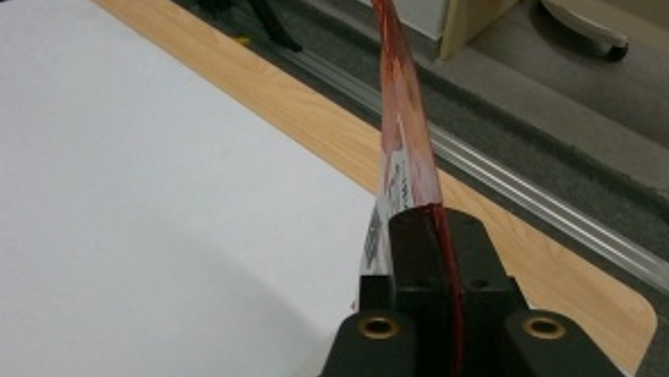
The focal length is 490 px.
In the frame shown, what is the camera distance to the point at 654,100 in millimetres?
1505

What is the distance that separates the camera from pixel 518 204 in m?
1.236

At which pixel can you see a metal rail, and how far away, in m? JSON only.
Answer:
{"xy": [541, 193], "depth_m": 1.248}

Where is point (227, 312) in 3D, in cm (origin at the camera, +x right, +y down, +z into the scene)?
(-8.2, 9.7, 38.6)

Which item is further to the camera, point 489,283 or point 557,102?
point 557,102

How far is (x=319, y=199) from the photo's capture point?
459 millimetres

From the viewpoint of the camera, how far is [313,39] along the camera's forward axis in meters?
1.688

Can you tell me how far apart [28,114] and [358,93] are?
1070 mm

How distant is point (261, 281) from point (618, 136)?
1.368 meters

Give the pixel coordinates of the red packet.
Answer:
[401,125]

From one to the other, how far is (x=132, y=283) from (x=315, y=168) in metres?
0.188

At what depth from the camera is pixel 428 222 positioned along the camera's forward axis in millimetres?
105

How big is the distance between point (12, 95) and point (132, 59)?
12.1cm

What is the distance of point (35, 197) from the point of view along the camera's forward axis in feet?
1.502

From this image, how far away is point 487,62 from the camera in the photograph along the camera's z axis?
1.614 metres

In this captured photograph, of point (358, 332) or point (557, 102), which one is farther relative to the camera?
point (557, 102)

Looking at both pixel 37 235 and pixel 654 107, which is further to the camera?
pixel 654 107

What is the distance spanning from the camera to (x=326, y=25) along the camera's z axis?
1.742m

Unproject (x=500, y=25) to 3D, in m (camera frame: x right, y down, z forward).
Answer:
(0.605, -0.590, 1.757)
